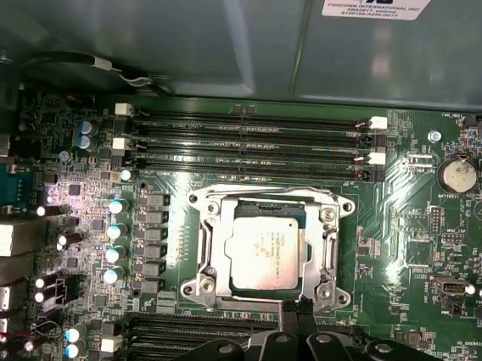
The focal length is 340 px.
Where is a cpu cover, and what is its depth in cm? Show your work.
Location: (325, 245)
Edges: (199, 245), (337, 252)
Apparent size = √((337 - 199)² + (252 - 245)²) = 138 px
Real size ≈ 8.2 cm
Depth = focal length · real size / apparent size = 340 · 8.2 / 138 = 20.2 cm
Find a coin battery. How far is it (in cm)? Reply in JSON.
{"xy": [457, 174], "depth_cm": 20.0}
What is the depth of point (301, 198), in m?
0.204
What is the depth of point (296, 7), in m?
0.104
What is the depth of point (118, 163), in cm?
18.9
